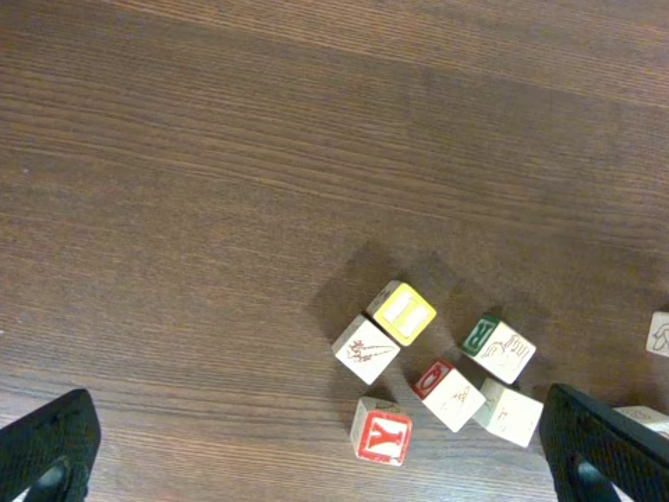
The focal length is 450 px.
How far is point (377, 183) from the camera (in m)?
0.316
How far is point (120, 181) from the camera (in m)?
0.304
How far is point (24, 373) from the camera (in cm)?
29.7
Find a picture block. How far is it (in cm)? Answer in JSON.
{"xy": [382, 423], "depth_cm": 28.4}
